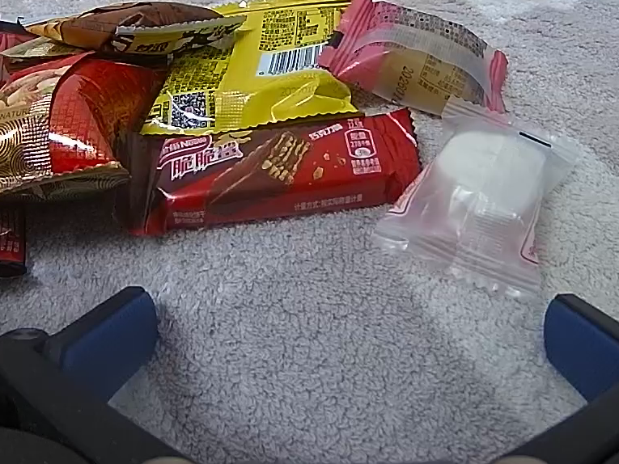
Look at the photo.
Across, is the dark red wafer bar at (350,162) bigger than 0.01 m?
yes

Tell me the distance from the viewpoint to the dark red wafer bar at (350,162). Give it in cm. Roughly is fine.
17 cm

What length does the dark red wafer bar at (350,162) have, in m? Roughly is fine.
0.09 m

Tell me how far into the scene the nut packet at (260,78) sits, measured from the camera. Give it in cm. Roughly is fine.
20 cm

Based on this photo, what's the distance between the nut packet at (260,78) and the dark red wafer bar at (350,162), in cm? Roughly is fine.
5 cm

